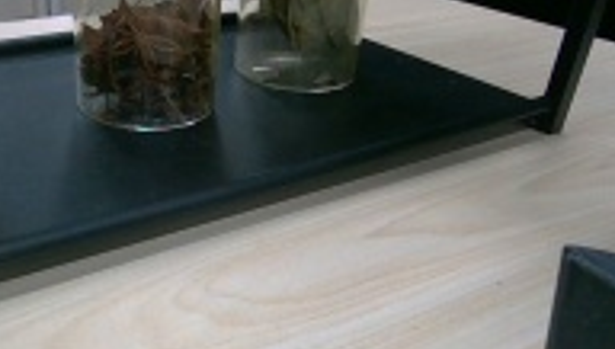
Query: pixel column 84, row 286 further than 20in from cam
Result: No
Query: Please tell me the depth of pixel column 318, row 46 as seen from the camera. (Unit: inches) Reply in plain English.
Result: Somewhere near 14in.
Query: Depth comparison between pixel column 225, row 161 and pixel column 158, row 235: which is farther? Reply in plain English.
Result: It's pixel column 225, row 161.
Query: Report the depth value at pixel column 120, row 228. (Unit: inches) Reply in plain English.
Result: About 9in from the camera.
Query: depth of pixel column 347, row 123
(Unit: inches) Reply in plain English.
Result: I'd estimate 13in.
Query: how far away is pixel column 424, row 177 from pixel column 158, row 235
(Unit: inches) Reply in plain English.
Result: That's roughly 5in.
Query: How far into the scene is pixel column 424, row 177, counting from the camera in inches? Reply in plain English.
Result: Roughly 12in from the viewpoint.
